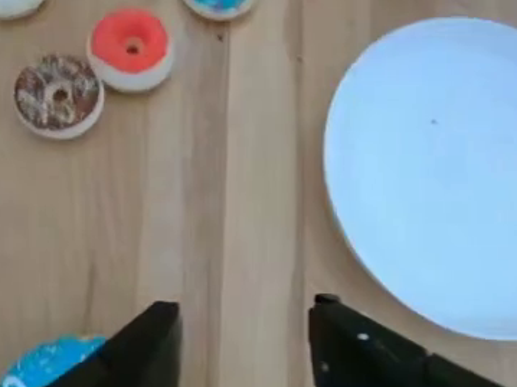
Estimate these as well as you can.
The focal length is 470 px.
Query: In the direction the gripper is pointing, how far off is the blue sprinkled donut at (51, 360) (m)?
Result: About 0.086 m
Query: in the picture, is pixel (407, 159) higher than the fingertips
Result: Yes
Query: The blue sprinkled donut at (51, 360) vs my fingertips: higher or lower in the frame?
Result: Lower
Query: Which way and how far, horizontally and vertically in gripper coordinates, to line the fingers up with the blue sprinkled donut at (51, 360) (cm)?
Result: Left by 8.1 cm; down by 7.7 cm
